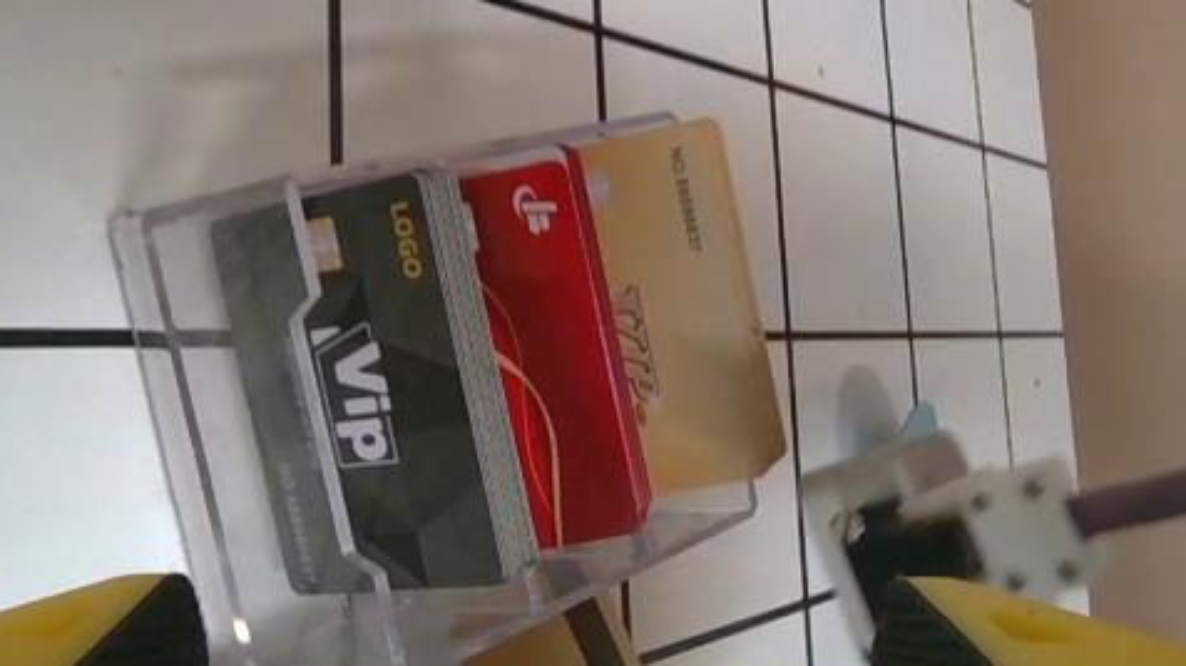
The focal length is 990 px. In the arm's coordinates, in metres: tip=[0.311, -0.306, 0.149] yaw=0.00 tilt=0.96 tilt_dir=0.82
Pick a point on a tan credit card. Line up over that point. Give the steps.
Tan credit card: at (670, 234)
Going straight down, the gripper lands at: (40, 530)
Offset right in the picture ~ 0.111 m
Offset up in the picture ~ 0.065 m
Picture right, in the arm's axes = (cos(yaw), sin(yaw)) = (cos(0.00), sin(0.00)) = (1.000, 0.000)
Picture up, in the arm's axes = (-sin(yaw), cos(yaw)) = (0.000, 1.000)
Move = offset right * picture right + offset up * picture up = 0.111 * (1.000, 0.000) + 0.065 * (0.000, 1.000) = (0.111, 0.065) m
Target = tip + move = (0.311, -0.306) + (0.111, 0.065) = (0.422, -0.241) m
Distance to move = sqrt(0.111**2 + 0.065**2) = 0.129 m
Lined up before the move (within 0.02 m)? 0.129 >= 0.02, so no
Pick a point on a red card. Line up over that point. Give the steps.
Red card: at (538, 257)
Going straight down, the gripper lands at: (40, 530)
Offset right in the picture ~ 0.081 m
Offset up in the picture ~ 0.057 m
Picture right, in the arm's axes = (cos(yaw), sin(yaw)) = (cos(0.00), sin(0.00)) = (1.000, 0.000)
Picture up, in the arm's axes = (-sin(yaw), cos(yaw)) = (0.000, 1.000)
Move = offset right * picture right + offset up * picture up = 0.081 * (1.000, 0.000) + 0.057 * (0.000, 1.000) = (0.081, 0.057) m
Target = tip + move = (0.311, -0.306) + (0.081, 0.057) = (0.392, -0.249) m
Distance to move = sqrt(0.081**2 + 0.057**2) = 0.099 m
Lined up before the move (within 0.02 m)? 0.099 >= 0.02, so no
